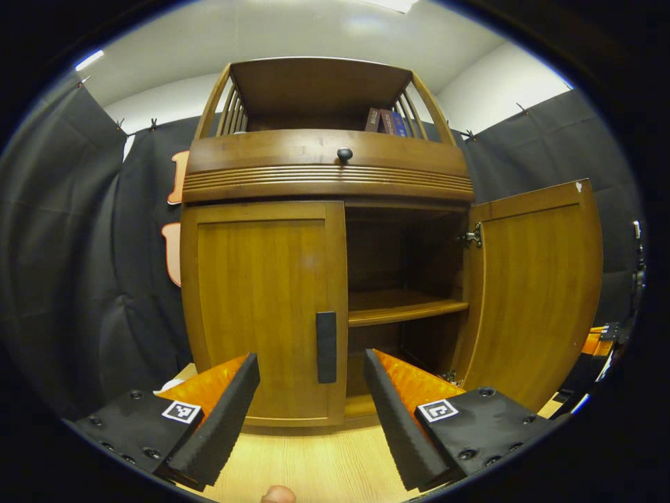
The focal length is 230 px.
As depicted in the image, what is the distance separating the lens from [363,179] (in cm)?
35.4

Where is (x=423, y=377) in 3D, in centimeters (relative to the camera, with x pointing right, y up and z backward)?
(5.3, -8.0, -10.1)

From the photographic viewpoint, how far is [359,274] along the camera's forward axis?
0.705m

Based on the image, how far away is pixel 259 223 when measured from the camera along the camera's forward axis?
1.091 feet

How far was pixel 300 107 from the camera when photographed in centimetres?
69.6

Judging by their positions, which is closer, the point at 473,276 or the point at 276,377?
the point at 276,377

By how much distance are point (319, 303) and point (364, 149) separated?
31.0 centimetres

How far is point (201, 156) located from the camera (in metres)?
0.314

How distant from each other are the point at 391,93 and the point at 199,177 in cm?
74.5

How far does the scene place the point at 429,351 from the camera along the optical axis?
54.5 centimetres

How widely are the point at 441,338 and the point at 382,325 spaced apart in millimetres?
269

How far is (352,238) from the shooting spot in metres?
0.705

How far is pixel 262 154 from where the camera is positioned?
0.330 m

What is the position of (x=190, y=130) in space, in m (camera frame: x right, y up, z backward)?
(-0.704, 0.712, -0.796)

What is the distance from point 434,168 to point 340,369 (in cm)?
45.7

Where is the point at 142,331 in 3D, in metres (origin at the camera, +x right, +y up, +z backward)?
(-0.827, -0.401, -0.643)

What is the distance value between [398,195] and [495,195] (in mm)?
1056

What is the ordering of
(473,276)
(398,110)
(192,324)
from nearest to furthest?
1. (192,324)
2. (473,276)
3. (398,110)

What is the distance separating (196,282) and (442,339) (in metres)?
0.573

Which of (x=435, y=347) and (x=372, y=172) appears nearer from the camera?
(x=372, y=172)

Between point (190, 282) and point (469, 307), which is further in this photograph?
point (469, 307)

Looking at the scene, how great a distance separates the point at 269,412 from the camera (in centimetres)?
32.2

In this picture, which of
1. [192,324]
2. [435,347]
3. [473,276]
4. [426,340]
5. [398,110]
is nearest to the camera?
[192,324]
